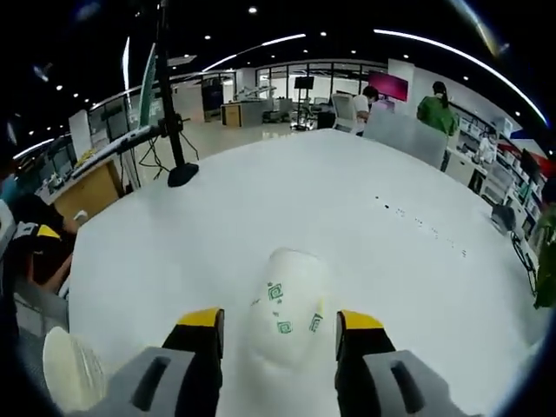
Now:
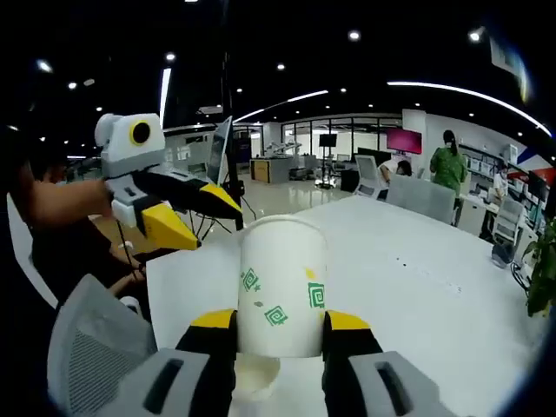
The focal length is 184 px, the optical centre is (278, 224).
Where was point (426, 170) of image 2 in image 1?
[411, 121]
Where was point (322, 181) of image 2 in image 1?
[298, 123]
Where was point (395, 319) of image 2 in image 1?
[374, 303]
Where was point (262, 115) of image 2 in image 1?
[235, 60]
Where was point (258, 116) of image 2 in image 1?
[230, 62]
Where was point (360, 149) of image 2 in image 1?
[338, 92]
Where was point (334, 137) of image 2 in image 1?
[310, 80]
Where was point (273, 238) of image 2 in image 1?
moved
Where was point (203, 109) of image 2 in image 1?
[170, 60]
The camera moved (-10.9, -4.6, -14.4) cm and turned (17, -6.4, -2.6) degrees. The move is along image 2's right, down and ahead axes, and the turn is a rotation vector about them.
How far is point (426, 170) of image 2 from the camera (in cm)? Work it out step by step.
Same point in image 1: (411, 121)
Lens distortion: too large to triangulate
Depth by eye ≈ 338.0 cm
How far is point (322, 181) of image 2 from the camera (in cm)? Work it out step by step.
Same point in image 1: (298, 123)
Lens distortion: too large to triangulate
Depth by eye ≈ 491.7 cm
